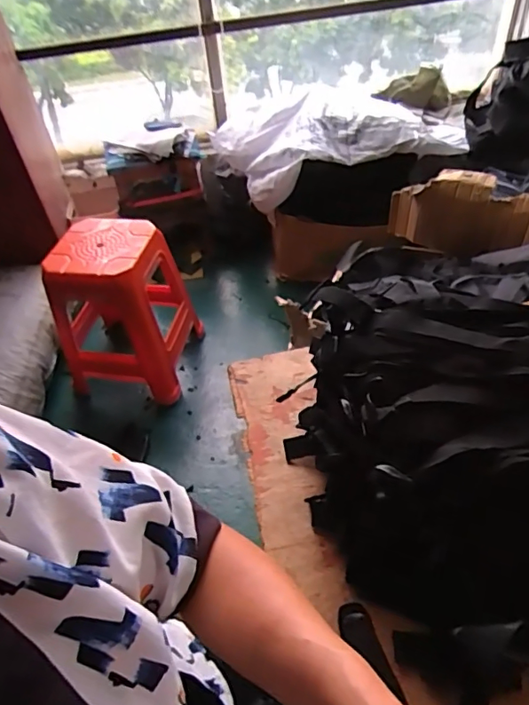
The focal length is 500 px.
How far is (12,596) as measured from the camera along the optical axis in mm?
223

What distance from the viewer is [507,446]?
440 millimetres

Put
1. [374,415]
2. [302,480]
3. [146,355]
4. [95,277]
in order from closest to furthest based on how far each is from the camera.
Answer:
1. [374,415]
2. [302,480]
3. [95,277]
4. [146,355]

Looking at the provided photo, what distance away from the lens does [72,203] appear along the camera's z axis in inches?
75.92

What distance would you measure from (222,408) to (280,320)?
417 millimetres

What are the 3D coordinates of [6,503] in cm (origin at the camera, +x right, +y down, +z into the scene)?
(-11.7, 6.9, 22.6)

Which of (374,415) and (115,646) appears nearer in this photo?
(115,646)

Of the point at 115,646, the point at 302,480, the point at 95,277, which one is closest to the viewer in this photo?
the point at 115,646

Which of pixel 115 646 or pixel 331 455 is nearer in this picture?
pixel 115 646

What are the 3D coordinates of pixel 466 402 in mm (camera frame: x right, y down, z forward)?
(187, 47, 464)

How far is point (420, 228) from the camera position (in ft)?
4.443

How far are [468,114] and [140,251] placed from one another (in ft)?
3.312

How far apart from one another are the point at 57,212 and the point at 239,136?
724 mm

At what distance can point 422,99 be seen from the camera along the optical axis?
1.938m

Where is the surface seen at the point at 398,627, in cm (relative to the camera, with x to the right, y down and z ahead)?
(12.1, 25.0, 45.5)

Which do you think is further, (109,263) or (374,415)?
(109,263)

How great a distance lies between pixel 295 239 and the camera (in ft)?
5.696

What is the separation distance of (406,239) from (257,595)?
1.240m

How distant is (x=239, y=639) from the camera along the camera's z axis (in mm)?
330

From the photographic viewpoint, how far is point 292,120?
63.84 inches

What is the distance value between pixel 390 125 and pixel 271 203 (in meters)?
0.433

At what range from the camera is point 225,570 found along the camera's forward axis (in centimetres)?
35.4

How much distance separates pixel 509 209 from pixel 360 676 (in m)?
1.188
